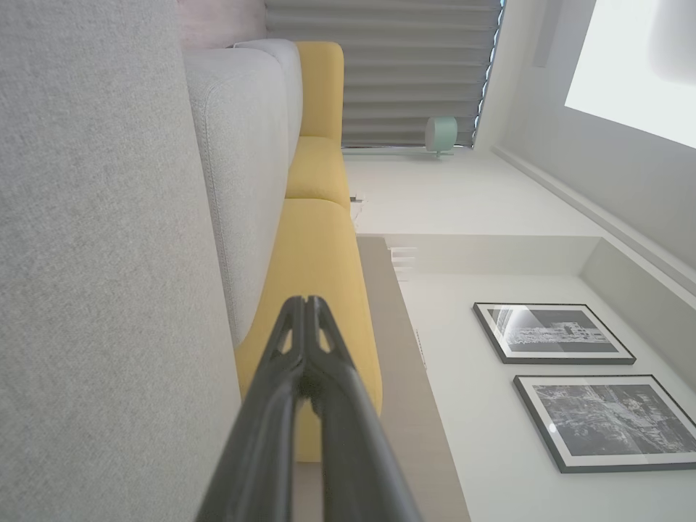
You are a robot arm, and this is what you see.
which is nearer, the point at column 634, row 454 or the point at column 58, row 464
point at column 58, row 464
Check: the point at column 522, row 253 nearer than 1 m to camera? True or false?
False.
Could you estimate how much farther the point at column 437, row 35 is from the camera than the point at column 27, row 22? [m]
3.24
